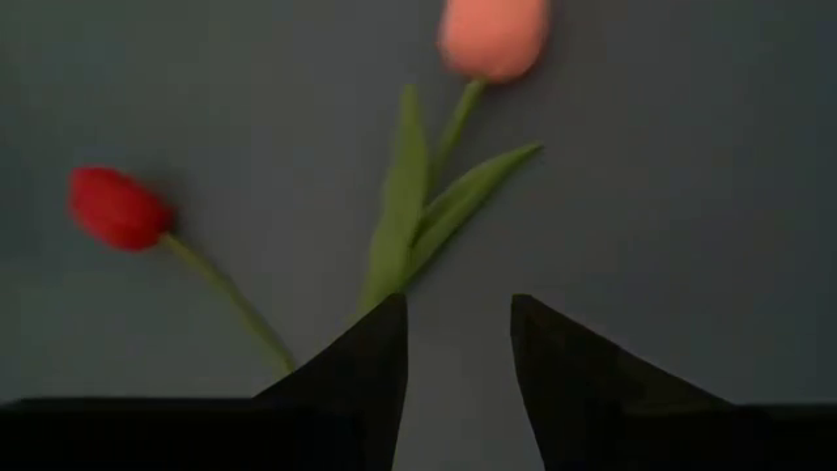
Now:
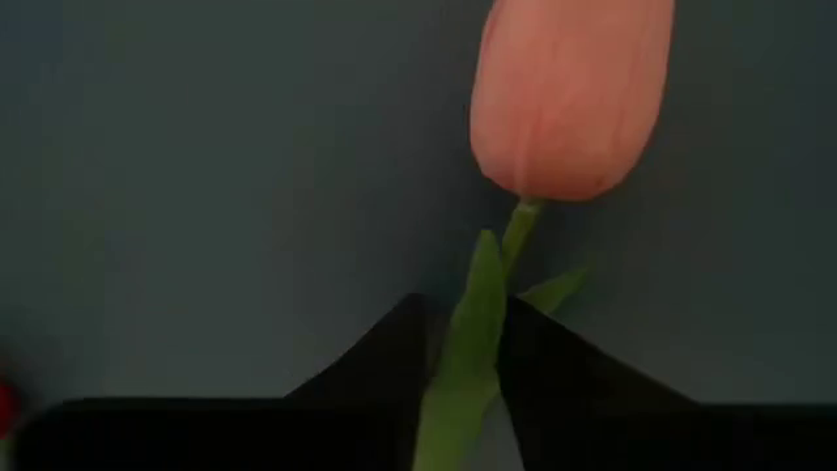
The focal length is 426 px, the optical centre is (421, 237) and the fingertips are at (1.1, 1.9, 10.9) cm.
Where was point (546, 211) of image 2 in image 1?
[483, 89]
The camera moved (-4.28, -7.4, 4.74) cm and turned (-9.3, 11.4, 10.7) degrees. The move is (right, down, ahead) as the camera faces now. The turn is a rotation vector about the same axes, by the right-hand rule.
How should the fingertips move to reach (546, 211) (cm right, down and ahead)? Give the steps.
Match in image 1: (483, 89)
Lens distortion: small
Without the rotation = (483, 89) rotated by (9.3, -11.4, -10.7) degrees = (362, 5)
Shift in y = 5 − 211 = -206 px
Pixels from centre = 5 − 237 = -232 px
Depth = (focal length × move down − pixels from centre × move ahead) ÷ shift = (426 × (-7.4) − (-232) × 4.74) ÷ (-206) = (-3152.4 − (-1099.68)) ÷ (-206) = -2052.72 ÷ (-206) = 10.0 cm
Right of the camera = (x − centre x) × depth ÷ focal length = (546 − 421) × 10.0 ÷ 426 = 2.9 cm
Down from the camera = (y − centre y) × depth ÷ focal length = (211 − 237) × 10.0 ÷ 426 = -0.6 cm
From the fingertips = (right, down, depth) − fingertips = (2.9, -0.6, 10.0) − (1.1, 1.9, 10.9) = (1.8, -2.5, -0.9) cm
If I closed now, would that point be between the fingertips? no
